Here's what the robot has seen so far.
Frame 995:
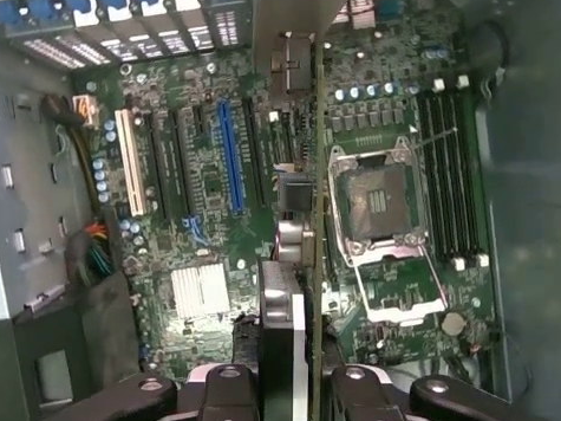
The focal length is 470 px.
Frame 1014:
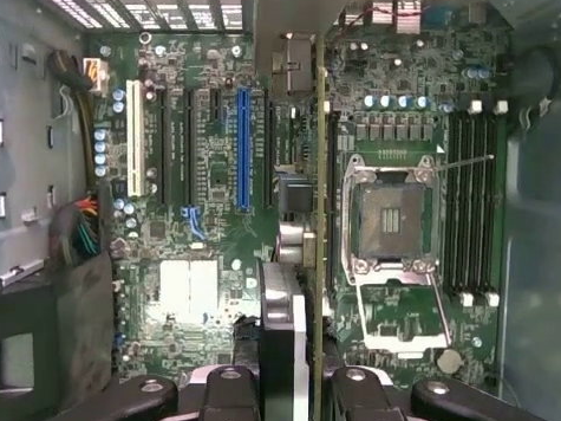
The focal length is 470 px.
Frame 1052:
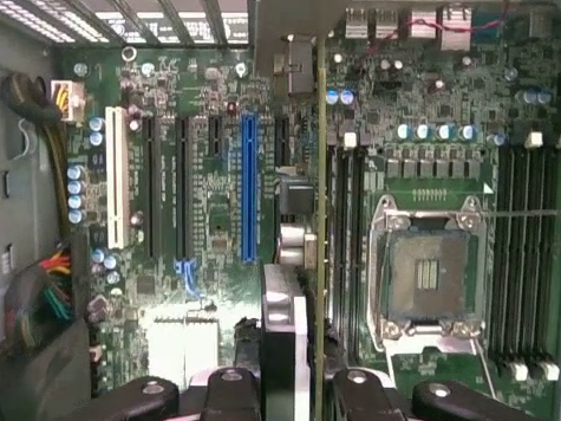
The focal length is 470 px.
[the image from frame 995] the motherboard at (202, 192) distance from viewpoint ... 386 mm.
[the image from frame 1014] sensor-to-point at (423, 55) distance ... 359 mm.
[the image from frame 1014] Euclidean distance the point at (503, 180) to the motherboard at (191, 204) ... 246 mm.
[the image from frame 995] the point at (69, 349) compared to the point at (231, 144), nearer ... The point at (69, 349).
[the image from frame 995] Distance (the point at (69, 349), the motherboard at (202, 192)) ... 163 mm.
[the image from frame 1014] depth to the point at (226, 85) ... 349 mm.
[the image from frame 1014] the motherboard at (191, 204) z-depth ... 355 mm.
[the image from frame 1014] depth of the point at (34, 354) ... 238 mm.
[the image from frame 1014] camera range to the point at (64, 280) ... 259 mm.
